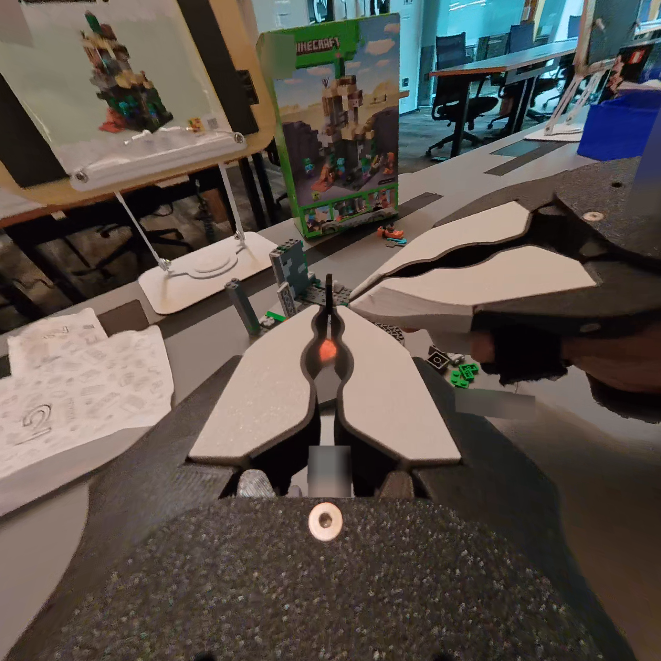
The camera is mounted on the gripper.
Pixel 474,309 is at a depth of 10.8 cm.
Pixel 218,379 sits 8.4 cm from the camera.
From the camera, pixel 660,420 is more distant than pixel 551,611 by 11.3 cm.
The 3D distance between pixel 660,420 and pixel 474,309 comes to 14.5 cm.
